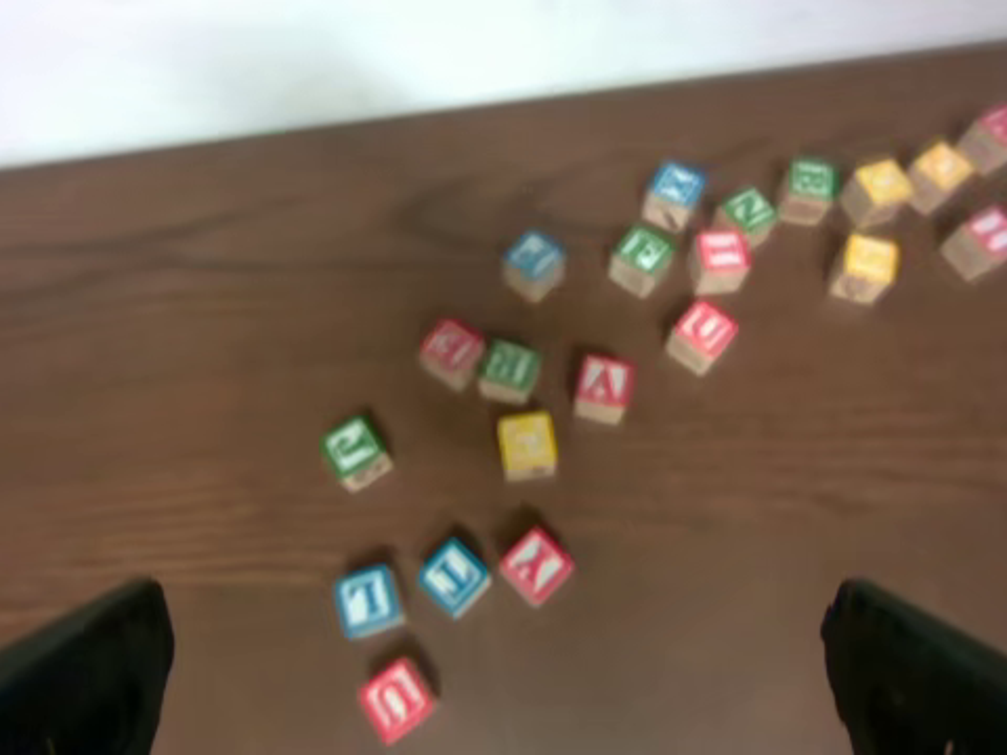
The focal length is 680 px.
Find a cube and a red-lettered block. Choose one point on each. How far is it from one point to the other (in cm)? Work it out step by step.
Cube: at (536, 565), depth ≈ 37.4 cm
Red-lettered block: at (395, 695), depth ≈ 35.3 cm
Gap in the image plane ≈ 9.7 cm
Depth gap = 37.4 - 35.3 = 2.1 cm
Distance = √(gap in the image plane² + depth gap²) = √(9.7² + 2.1²) = 9.9 cm
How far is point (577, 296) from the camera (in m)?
0.470
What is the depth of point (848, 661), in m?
0.087
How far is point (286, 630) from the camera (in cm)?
39.6
